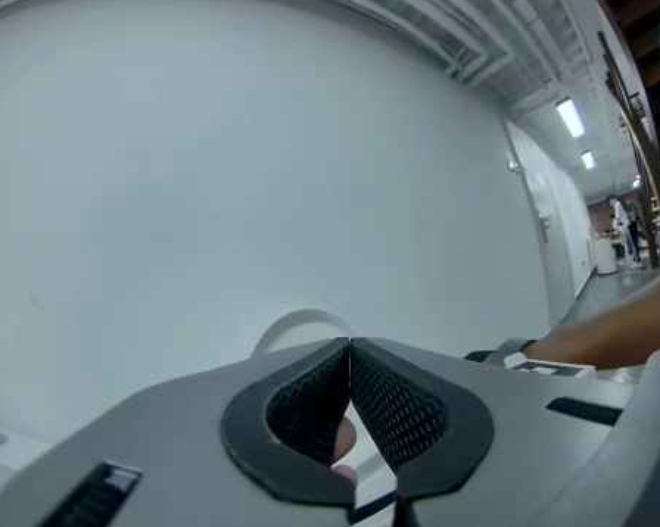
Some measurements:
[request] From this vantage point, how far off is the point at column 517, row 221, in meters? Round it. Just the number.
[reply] 1.24
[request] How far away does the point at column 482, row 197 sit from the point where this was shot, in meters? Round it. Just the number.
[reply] 1.07
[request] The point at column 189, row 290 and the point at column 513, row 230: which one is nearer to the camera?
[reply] point at column 189, row 290
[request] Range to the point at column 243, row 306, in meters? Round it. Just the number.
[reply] 0.54
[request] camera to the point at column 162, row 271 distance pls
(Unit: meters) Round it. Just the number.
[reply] 0.48
